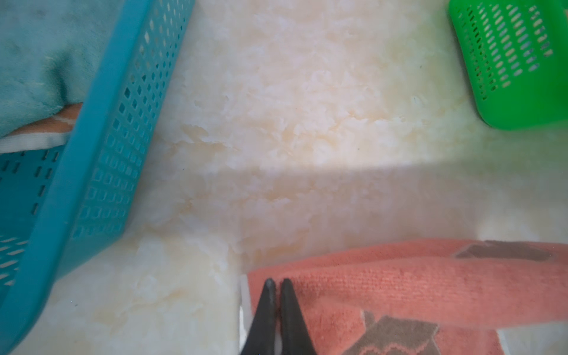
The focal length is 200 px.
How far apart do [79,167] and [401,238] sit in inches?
10.20

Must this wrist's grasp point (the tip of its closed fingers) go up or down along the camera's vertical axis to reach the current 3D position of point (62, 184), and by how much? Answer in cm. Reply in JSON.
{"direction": "up", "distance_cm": 4.8}

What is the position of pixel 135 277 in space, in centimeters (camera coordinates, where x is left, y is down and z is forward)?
(12.6, 8.3, 17.6)

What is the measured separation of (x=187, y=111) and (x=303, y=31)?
16.9 cm

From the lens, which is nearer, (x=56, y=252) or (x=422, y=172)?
(x=56, y=252)

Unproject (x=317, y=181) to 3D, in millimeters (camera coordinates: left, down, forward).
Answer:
(-42, 5, 211)

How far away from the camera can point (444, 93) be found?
0.252 metres

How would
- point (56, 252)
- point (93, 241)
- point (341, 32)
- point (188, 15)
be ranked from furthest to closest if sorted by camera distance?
point (341, 32) → point (188, 15) → point (93, 241) → point (56, 252)

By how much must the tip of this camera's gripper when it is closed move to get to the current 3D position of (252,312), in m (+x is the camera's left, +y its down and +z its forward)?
(0.019, 0.047, 0.059)

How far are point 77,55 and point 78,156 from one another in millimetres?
121

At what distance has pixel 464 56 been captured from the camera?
254 millimetres

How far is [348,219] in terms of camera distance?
20.7cm

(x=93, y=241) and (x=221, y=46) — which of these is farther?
(x=221, y=46)

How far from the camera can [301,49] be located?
9.50 inches

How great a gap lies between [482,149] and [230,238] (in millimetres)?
313

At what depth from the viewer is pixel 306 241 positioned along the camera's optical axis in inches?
7.81

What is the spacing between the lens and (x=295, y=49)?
240 mm

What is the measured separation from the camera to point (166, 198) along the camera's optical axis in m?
0.192

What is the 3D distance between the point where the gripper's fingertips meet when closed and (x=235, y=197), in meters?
0.117

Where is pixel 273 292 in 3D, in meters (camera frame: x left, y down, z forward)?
(0.002, 0.045, 0.082)

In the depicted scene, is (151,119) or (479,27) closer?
(151,119)

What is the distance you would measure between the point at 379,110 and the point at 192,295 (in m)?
0.270

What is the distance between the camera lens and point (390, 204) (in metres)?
0.216

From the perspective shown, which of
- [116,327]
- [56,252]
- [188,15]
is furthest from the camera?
[188,15]

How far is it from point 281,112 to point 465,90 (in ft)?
0.801

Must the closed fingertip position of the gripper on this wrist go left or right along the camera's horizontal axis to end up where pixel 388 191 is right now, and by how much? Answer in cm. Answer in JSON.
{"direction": "right", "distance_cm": 12.2}

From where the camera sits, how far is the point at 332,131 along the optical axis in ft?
0.738
